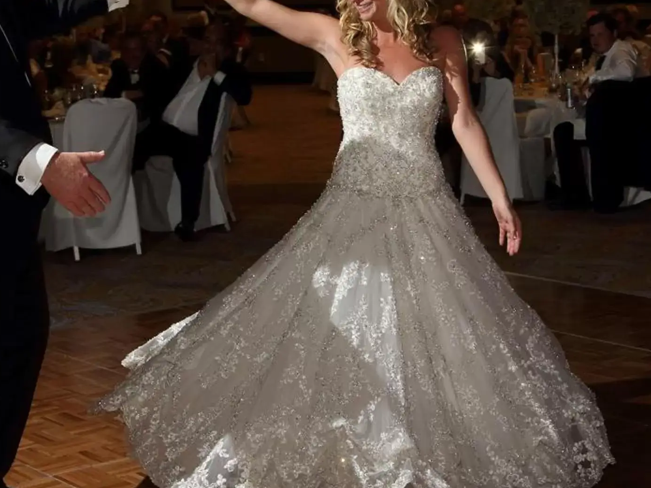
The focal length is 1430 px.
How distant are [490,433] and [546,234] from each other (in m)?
4.13

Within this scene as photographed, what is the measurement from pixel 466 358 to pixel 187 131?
4084mm

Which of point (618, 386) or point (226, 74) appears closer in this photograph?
point (618, 386)

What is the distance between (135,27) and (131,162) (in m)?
3.87

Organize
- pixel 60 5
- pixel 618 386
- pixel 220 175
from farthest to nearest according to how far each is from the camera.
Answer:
pixel 220 175 > pixel 618 386 > pixel 60 5

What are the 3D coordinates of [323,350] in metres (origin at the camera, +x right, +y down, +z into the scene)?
(0.00, 0.27, 3.70)

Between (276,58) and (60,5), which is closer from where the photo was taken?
(60,5)

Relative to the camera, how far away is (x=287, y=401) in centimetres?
365

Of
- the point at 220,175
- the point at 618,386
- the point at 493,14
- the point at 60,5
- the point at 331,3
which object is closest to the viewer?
the point at 60,5

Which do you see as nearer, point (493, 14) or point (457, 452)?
point (457, 452)

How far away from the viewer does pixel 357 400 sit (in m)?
3.63

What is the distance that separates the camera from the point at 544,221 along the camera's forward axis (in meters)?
8.08

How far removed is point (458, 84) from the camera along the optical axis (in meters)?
3.92

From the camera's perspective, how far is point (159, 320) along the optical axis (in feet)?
18.8

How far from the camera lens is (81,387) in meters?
4.77

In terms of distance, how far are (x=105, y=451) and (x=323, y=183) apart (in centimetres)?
537

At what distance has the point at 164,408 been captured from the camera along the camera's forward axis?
12.8 ft

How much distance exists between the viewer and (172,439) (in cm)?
380

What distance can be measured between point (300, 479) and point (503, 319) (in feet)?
2.36

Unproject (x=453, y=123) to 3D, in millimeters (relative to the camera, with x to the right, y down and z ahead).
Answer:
(345, -327, 3876)

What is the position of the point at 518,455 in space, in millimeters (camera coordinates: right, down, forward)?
(485, 532, 3641)

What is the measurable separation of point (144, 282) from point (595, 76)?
3.12m

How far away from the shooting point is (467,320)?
3.75 meters
